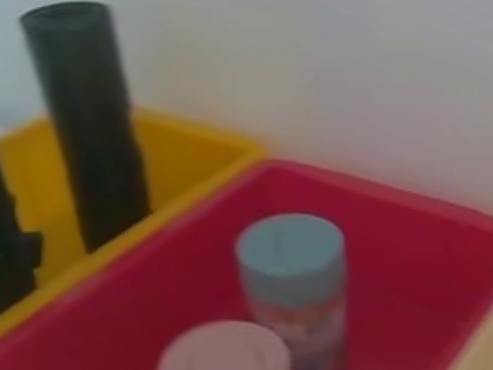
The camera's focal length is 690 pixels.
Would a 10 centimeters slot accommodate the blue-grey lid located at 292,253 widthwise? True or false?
True
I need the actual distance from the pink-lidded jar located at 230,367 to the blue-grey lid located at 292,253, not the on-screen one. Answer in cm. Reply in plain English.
The estimated distance from the blue-grey lid located at 292,253 to the pink-lidded jar located at 230,367 is 7 centimeters.
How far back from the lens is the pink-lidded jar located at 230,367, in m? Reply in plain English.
The z-distance from the camera to the pink-lidded jar located at 230,367 is 0.26 meters.
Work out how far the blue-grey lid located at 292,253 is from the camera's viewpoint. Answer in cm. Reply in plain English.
The depth of the blue-grey lid located at 292,253 is 31 centimeters.
